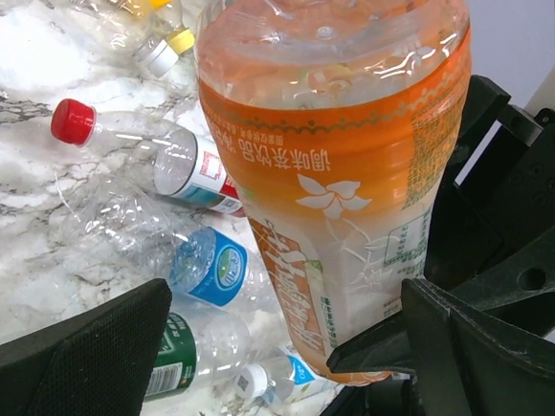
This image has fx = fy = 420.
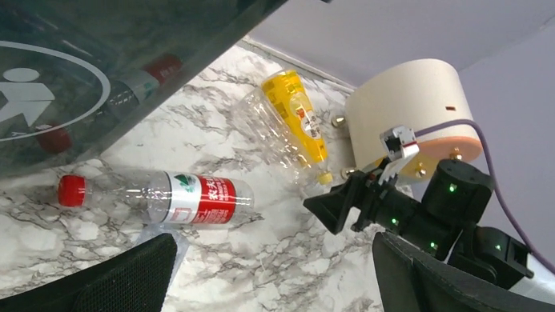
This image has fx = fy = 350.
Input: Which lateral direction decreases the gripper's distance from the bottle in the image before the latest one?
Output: left
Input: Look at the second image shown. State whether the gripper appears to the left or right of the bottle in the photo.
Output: right
